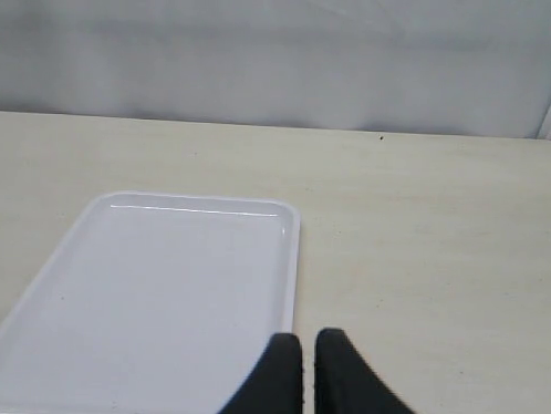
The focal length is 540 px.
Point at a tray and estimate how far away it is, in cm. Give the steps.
Location: (156, 304)
Opposite edges: (17, 303), (291, 319)
Apparent size = sqrt((291 - 17)^2 + (319 - 303)^2) = 274 px
Actual size ≈ 19.2 cm
Depth = focal length * actual size / apparent size = 540 * 19.2 / 274 = 37.8 cm
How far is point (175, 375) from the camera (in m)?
0.35
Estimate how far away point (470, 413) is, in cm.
33.1
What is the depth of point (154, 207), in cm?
50.5
